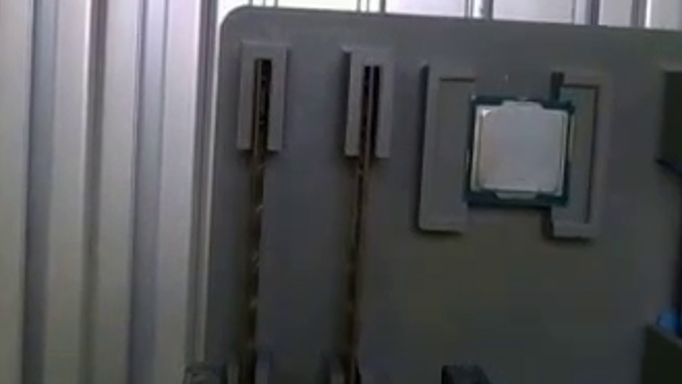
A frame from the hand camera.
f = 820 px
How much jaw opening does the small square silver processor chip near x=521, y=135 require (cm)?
3.3 cm

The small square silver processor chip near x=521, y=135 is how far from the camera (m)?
0.281 m

